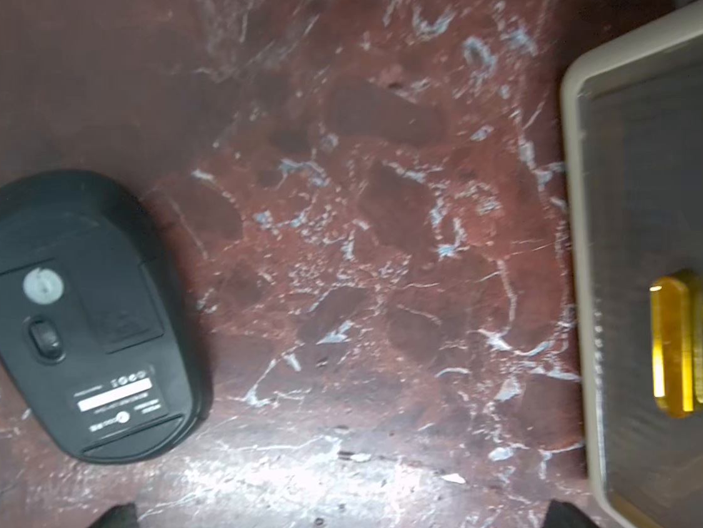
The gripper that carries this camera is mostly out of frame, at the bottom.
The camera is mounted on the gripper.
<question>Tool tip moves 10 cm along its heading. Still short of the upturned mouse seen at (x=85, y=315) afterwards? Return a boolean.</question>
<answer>False</answer>
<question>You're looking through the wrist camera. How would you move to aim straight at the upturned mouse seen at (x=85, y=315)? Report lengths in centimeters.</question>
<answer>Left: 8.1 cm; up: 2.0 cm.</answer>
